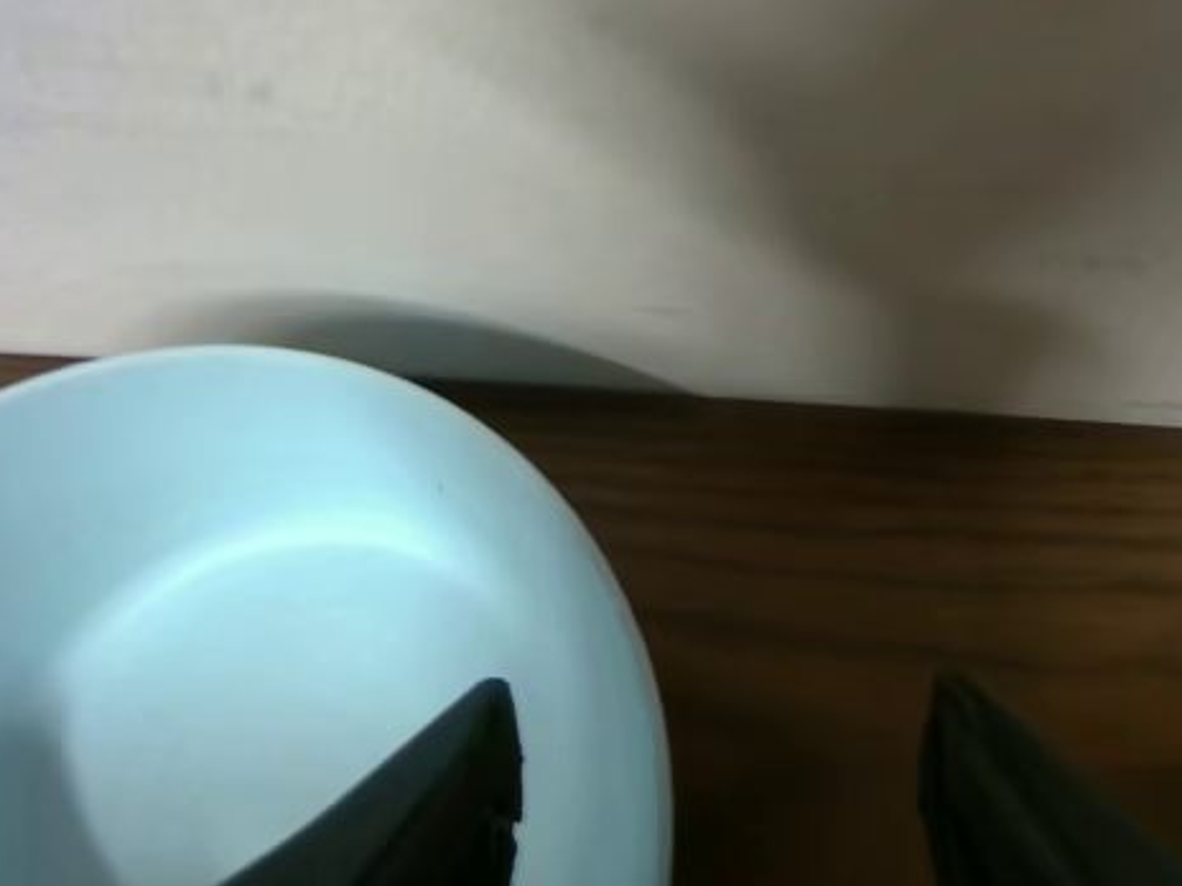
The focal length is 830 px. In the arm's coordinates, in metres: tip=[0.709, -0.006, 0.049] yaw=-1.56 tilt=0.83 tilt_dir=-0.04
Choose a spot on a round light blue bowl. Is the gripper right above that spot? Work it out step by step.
Round light blue bowl: at (230, 653)
Spot straight below the gripper: (689, 762)
Offset right in the image: about -0.079 m
Offset up in the image: about 0.017 m
Image right, in the arm's axes = (cos(yaw), sin(yaw)) = (cos(-1.56), sin(-1.56)) = (0.011, -1.000)
Image up, in the arm's axes = (-sin(yaw), cos(yaw)) = (1.000, 0.011)
Move = offset right * image right + offset up * image up = -0.079 * (0.011, -1.000) + 0.017 * (1.000, 0.011) = (0.016, 0.079) m
Target = tip + move = (0.709, -0.006) + (0.016, 0.079) = (0.725, 0.073) m
Distance to move = sqrt(0.016^2 + 0.079^2) = 0.081 m
Lined up (within 0.02 m)? 0.081 >= 0.02, so no
